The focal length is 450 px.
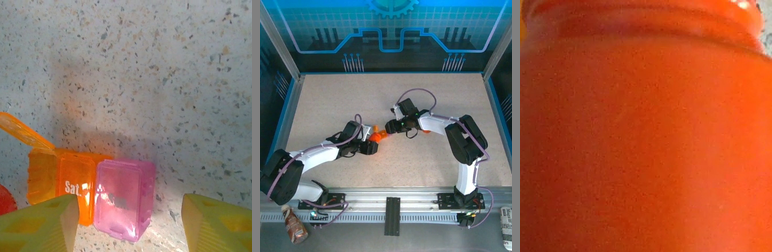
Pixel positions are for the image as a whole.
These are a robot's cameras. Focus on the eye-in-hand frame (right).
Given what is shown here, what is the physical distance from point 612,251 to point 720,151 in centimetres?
1.8

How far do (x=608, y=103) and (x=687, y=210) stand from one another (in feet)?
0.052

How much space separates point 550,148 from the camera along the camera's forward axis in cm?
5.4

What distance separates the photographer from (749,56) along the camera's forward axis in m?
0.061

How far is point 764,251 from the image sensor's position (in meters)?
0.057

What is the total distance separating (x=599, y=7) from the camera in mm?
62

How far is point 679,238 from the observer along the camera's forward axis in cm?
5.2

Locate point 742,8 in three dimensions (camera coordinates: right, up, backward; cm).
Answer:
(1.5, 1.8, -7.0)

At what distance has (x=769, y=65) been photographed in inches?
2.50

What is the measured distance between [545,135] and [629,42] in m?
0.015

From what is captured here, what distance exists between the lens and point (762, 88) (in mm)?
61

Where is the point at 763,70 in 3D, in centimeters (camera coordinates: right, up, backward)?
(1.6, 0.8, -6.2)

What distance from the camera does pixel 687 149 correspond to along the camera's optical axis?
0.054 m

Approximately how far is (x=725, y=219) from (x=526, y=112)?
0.092ft

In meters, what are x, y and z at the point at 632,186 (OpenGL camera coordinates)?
(-0.002, -0.007, -0.052)

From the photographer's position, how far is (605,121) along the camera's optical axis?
0.053 meters
